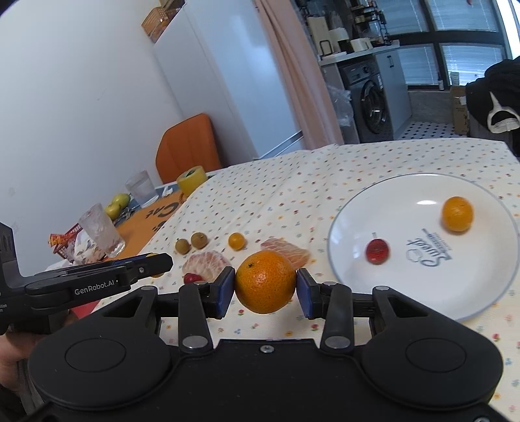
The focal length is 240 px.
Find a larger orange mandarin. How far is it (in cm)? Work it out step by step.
Position in the image: (266, 277)
Opposite edges: (247, 308), (282, 256)
Apparent size = sqrt((282 - 247)^2 + (308 - 256)^2) = 63 px
Actual size ≈ 3.5 cm
Distance = focal length * actual size / apparent size = 240 * 3.5 / 63 = 13.3 cm
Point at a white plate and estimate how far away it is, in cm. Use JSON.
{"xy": [457, 274], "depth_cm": 17.2}
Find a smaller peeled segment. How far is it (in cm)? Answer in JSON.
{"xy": [208, 264], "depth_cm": 31.8}
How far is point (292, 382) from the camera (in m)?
0.04
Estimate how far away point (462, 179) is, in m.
0.22
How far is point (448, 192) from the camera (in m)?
0.23
